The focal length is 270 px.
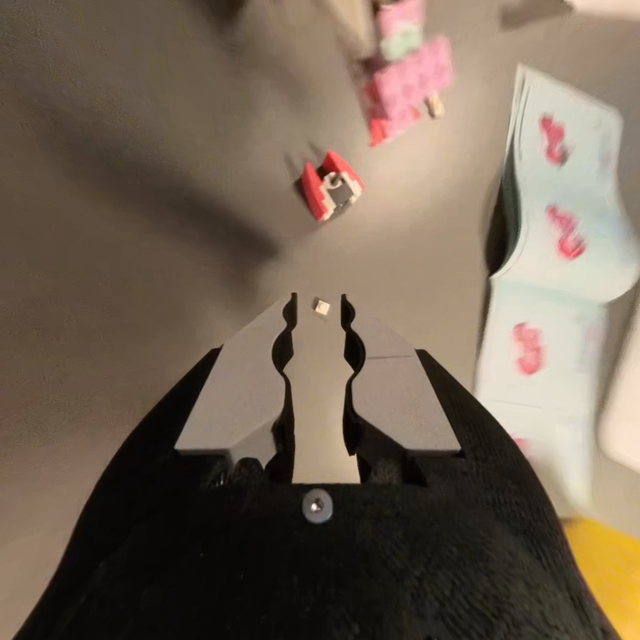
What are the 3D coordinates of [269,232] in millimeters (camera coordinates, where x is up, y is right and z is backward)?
(59, -34, -181)

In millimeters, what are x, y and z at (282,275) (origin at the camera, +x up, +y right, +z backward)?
(30, -26, -183)

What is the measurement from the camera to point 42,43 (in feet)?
0.488

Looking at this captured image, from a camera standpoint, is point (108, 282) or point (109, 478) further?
point (108, 282)

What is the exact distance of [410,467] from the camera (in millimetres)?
63

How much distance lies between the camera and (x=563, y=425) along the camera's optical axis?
240mm

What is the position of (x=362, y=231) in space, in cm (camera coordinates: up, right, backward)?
(6.5, 3.2, -19.8)

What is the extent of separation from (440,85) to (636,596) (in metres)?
0.317

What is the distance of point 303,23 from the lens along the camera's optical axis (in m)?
0.186

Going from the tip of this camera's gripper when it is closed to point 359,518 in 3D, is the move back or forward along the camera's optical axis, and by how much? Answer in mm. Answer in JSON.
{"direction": "back", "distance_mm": 105}

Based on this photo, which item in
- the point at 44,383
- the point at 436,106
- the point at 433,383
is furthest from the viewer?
the point at 436,106

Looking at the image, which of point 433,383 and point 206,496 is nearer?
point 206,496

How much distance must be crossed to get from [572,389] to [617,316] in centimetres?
9.1

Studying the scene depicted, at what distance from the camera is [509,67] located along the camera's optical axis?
0.231 meters

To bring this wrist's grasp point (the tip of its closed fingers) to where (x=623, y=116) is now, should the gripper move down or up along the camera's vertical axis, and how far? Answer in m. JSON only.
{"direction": "up", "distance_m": 0.188}

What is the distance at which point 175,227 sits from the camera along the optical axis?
0.167m

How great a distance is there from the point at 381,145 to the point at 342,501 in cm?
22.7

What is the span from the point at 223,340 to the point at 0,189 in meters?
0.141

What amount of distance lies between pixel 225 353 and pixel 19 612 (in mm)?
205

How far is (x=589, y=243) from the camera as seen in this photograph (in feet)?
0.725

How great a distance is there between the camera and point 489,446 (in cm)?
6.4

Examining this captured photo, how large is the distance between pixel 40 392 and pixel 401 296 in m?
0.233

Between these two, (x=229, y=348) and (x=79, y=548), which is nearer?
(x=79, y=548)

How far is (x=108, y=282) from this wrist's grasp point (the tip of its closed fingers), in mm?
124

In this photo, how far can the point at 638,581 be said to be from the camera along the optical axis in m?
0.178

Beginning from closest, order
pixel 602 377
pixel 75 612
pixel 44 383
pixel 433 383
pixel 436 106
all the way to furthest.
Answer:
pixel 75 612
pixel 433 383
pixel 44 383
pixel 436 106
pixel 602 377

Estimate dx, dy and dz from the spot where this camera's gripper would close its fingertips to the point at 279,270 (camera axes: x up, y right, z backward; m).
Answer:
(0.020, -0.027, -0.029)
